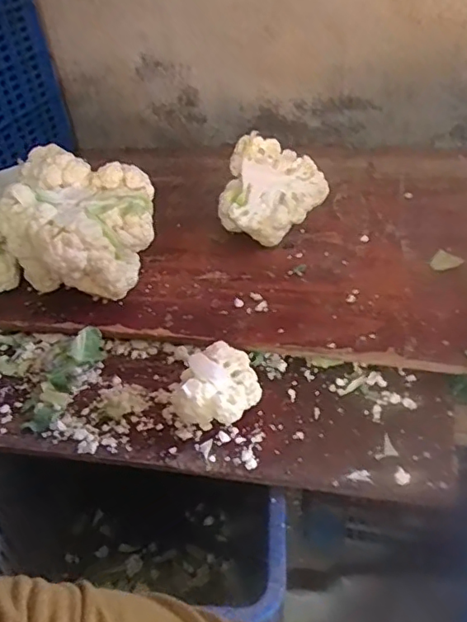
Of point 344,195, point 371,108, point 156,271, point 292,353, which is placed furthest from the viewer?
point 371,108

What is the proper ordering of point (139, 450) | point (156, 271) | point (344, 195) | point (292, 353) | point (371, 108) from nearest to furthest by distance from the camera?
1. point (139, 450)
2. point (292, 353)
3. point (156, 271)
4. point (344, 195)
5. point (371, 108)

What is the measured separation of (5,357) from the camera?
0.748 metres

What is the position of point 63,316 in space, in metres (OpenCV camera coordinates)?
(-0.231, 0.007, 0.775)

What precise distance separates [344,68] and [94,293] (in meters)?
0.647

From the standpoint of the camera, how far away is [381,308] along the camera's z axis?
719 millimetres

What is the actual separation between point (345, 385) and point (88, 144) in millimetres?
853

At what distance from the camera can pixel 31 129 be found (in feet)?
3.779

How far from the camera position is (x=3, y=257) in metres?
0.827

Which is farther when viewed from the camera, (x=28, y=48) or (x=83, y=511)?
(x=28, y=48)

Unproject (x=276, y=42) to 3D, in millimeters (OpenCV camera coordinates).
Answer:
(80, -495, 1065)

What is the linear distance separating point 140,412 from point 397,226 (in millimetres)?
500

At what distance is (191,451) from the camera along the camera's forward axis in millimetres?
594

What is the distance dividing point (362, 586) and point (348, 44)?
0.888m

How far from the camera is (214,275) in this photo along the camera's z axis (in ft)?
2.665

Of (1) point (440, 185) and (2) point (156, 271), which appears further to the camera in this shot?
(1) point (440, 185)

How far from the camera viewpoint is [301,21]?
102.6 cm

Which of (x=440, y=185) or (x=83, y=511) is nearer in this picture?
(x=83, y=511)

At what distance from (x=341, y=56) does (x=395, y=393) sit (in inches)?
27.12

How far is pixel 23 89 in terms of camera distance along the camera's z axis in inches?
44.12

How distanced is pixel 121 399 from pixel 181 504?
29.9 centimetres

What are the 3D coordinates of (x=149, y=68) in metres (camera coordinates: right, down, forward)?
(-0.167, -0.481, 1.146)

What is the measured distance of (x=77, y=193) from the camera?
0.789m
